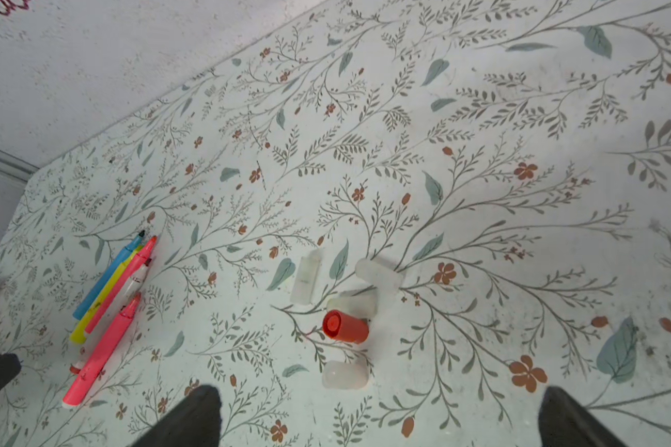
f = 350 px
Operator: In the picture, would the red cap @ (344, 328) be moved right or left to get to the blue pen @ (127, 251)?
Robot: Left
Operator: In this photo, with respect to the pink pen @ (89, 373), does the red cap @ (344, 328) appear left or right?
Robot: Right
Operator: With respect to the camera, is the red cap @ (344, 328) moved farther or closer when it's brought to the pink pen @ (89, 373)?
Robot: Farther
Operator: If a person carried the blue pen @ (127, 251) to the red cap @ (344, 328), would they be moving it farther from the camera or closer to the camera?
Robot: Closer
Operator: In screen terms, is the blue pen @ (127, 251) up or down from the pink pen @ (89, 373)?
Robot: Up
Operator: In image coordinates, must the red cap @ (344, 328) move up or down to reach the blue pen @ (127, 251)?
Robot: Up
